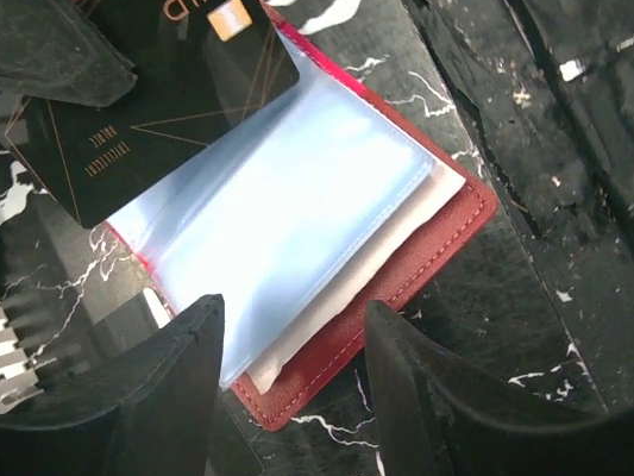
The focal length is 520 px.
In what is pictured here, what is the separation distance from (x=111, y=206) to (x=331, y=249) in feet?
0.230

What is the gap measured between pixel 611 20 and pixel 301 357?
0.493ft

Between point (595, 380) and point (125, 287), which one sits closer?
point (595, 380)

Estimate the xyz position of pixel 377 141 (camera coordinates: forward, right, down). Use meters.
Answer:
(0.152, 0.018, -0.028)

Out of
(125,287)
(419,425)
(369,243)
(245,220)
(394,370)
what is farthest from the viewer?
(125,287)

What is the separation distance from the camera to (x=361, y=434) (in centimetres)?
18.8

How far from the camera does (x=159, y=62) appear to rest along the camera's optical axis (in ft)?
0.489

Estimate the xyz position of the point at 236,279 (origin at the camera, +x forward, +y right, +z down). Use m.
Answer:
(0.166, -0.026, 0.013)

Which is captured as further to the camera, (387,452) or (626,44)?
(626,44)

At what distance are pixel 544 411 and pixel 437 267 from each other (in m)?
0.086

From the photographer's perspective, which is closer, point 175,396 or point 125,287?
point 175,396

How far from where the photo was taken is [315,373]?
16.3 cm

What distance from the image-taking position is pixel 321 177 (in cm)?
15.9

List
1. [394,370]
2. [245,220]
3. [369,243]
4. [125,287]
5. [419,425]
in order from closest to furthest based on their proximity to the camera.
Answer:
[419,425] < [394,370] < [369,243] < [245,220] < [125,287]

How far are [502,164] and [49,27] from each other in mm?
147

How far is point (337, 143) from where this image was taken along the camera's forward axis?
0.160 meters

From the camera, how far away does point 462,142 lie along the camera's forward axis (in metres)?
0.177

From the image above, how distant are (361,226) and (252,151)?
2.08 inches

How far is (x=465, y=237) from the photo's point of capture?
0.152 m

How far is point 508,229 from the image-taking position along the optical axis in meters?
0.176

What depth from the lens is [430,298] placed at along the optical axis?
0.183 m

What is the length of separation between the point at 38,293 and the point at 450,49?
0.621 feet

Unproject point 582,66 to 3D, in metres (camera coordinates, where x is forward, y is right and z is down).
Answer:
(0.176, 0.089, -0.058)
